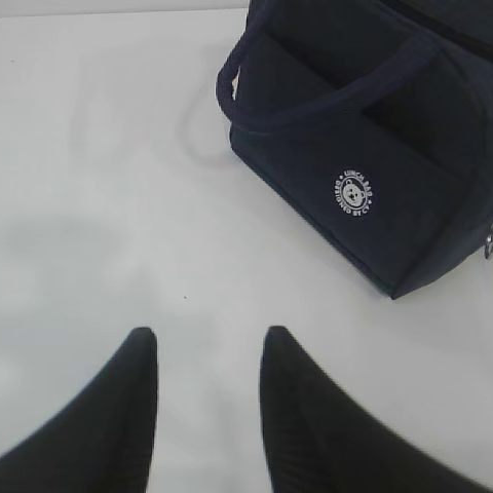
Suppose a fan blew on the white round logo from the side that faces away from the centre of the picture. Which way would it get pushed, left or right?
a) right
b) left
b)
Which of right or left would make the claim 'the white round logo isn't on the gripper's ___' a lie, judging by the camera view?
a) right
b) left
a)
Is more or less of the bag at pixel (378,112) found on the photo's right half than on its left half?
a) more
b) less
a)
